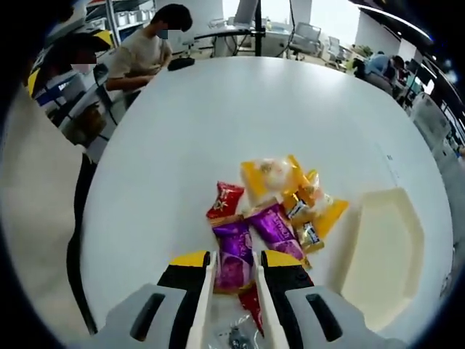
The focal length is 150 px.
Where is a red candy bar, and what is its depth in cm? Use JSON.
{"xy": [229, 193], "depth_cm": 16.3}
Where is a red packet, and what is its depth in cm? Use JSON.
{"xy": [249, 297], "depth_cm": 11.1}
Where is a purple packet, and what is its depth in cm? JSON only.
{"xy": [233, 278], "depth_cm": 11.5}
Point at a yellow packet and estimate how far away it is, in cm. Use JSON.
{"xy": [269, 177], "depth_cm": 15.9}
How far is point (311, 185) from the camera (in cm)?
15.6
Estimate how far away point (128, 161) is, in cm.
20.3
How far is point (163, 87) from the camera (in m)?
0.32
